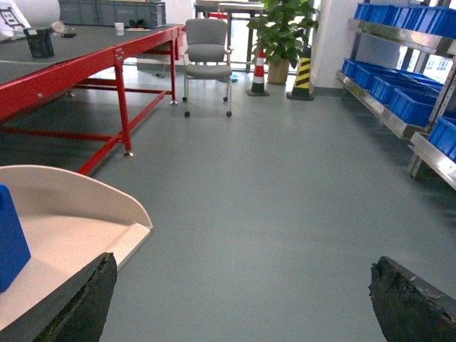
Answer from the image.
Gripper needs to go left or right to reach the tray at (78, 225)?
left
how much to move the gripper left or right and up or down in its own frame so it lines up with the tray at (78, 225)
left by 15.3 cm and down by 12.1 cm
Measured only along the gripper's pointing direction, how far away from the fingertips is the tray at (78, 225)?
roughly 18.5 cm
